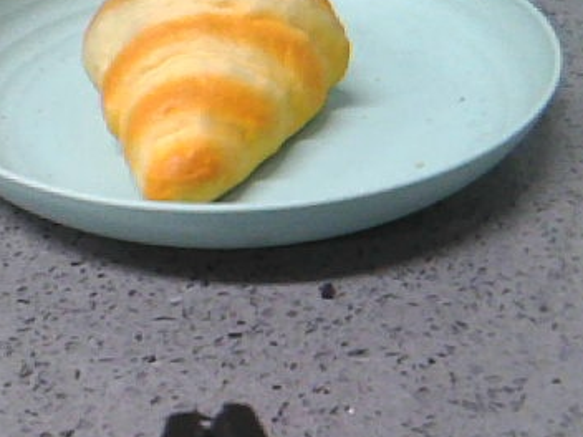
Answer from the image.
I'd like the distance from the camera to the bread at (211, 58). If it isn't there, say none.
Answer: 23.0 cm
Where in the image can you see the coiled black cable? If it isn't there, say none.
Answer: none
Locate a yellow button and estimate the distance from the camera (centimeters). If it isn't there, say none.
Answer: none
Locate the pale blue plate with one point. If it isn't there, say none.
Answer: (443, 68)
